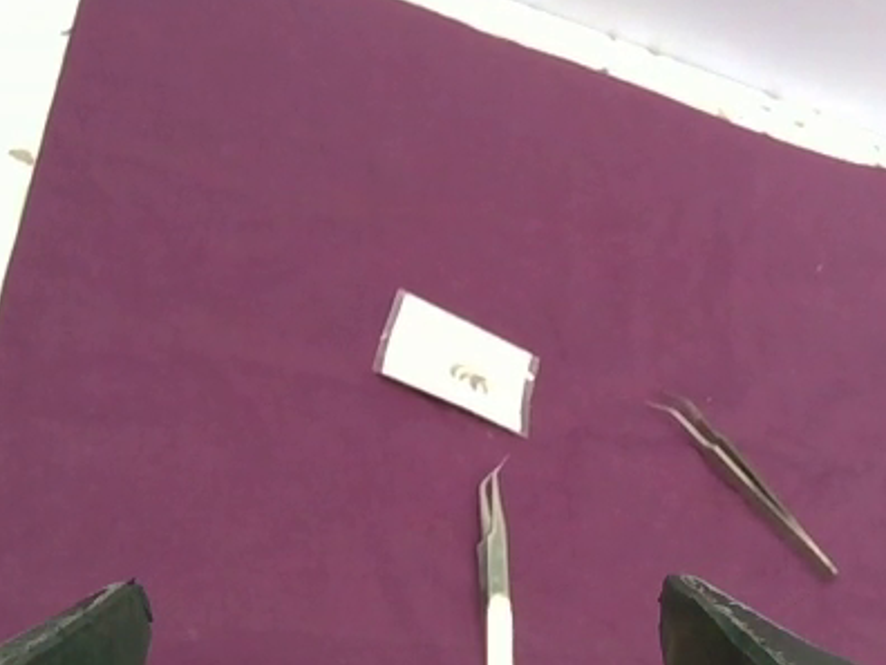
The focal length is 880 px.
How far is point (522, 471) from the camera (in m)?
0.364
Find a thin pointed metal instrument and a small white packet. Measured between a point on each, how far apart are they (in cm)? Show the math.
Thin pointed metal instrument: pixel (714, 446), depth ≈ 41.3 cm
Small white packet: pixel (435, 352), depth ≈ 37.9 cm
Offset across the image ≈ 13.8 cm
Depth offset = 41.3 − 37.9 = 3.4 cm
Distance = √(offset across the image² + depth offset²) = √(13.8² + 3.4²) = 14.2 cm
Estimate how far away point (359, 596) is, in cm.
30.2
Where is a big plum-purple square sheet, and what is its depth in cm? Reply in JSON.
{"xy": [283, 148], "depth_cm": 41.4}
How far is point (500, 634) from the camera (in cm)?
31.4
